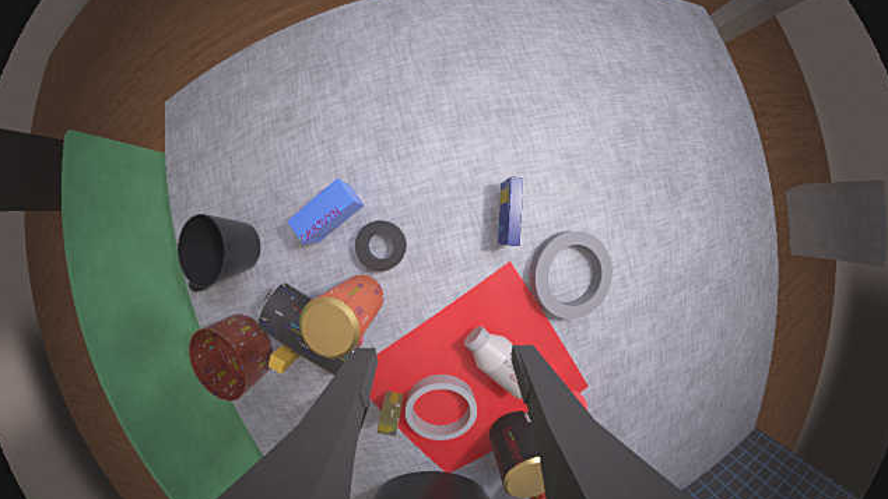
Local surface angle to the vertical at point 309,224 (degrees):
89
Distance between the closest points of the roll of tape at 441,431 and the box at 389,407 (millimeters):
6
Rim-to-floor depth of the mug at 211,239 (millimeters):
86
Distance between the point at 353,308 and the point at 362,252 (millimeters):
113
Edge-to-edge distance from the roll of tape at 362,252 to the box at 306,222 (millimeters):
22
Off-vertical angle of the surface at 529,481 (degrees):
90
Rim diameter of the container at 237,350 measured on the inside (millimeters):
98
